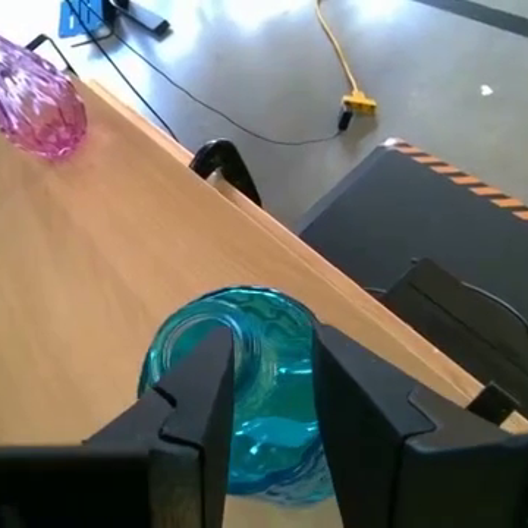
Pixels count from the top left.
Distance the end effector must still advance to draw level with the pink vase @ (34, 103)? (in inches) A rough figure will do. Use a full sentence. The approach-axis offset between the TCP and the pink vase @ (34, 103) is 9in.
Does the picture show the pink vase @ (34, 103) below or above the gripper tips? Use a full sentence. The pink vase @ (34, 103) appears above the gripper tips in the picture.
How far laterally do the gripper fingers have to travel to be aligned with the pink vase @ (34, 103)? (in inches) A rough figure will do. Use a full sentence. The side-to-side move that centers the gripper on the pink vase @ (34, 103) is 5in to the left.
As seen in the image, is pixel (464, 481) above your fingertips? No.
